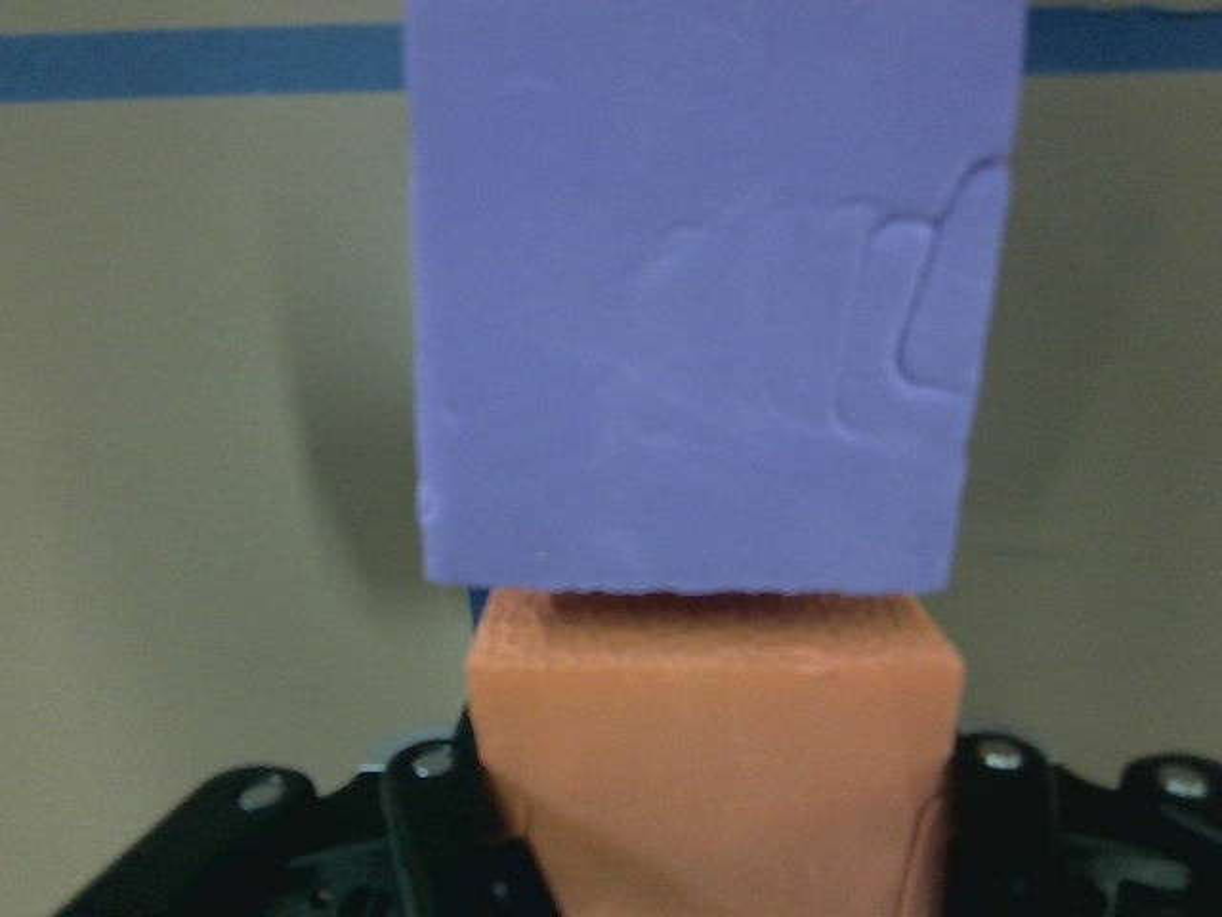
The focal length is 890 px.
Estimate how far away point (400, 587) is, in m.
0.164
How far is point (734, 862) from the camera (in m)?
0.111
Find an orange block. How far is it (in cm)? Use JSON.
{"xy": [715, 746], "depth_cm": 10.5}
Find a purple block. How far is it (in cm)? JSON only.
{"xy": [697, 289], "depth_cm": 8.7}
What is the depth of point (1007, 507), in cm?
15.9
